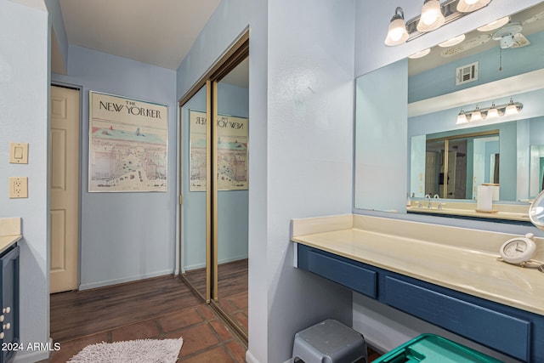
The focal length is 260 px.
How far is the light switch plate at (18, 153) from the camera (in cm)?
165.4
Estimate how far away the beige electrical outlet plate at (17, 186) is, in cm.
165.1
